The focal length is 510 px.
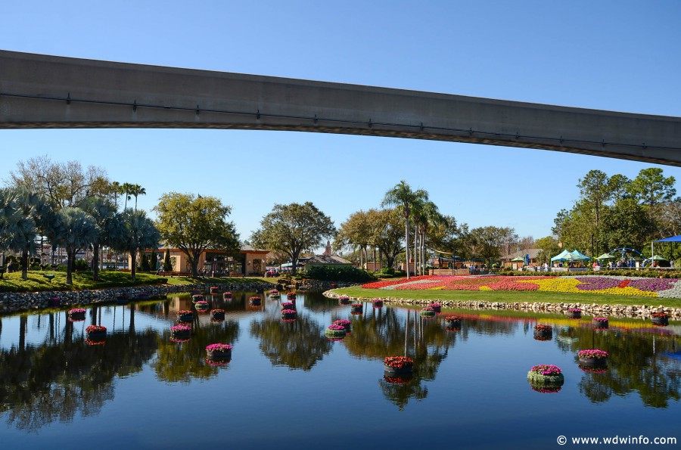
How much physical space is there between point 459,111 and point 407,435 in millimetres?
8986

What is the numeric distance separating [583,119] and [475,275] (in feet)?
159

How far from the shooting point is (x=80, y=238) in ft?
168

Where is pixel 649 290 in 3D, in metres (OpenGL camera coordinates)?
(23.09, -4.92, -38.16)

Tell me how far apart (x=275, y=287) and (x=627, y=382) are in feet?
191

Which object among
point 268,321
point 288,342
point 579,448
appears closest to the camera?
point 579,448

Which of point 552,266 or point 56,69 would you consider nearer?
point 56,69

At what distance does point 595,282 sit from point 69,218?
49.1 m

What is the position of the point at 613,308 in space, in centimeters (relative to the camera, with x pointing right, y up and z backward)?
(1869, -570, -3500)

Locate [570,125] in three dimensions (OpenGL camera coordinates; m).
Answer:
(7.04, 3.05, -15.61)

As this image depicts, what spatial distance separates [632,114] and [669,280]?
29.1 meters

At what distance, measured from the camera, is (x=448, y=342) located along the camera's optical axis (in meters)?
24.0

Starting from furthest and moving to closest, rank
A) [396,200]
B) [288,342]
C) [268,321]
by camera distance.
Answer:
[396,200], [268,321], [288,342]

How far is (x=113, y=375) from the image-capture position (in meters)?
17.4

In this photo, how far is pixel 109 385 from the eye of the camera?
16109mm

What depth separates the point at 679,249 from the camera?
68125 millimetres

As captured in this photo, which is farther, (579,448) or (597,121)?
(597,121)

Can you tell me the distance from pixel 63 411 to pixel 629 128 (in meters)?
18.3

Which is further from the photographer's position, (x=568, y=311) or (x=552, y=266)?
(x=552, y=266)

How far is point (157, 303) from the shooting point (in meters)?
46.3

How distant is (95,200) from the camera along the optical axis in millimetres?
60188

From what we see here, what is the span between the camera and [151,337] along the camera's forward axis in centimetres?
2547

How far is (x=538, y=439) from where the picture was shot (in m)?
11.5
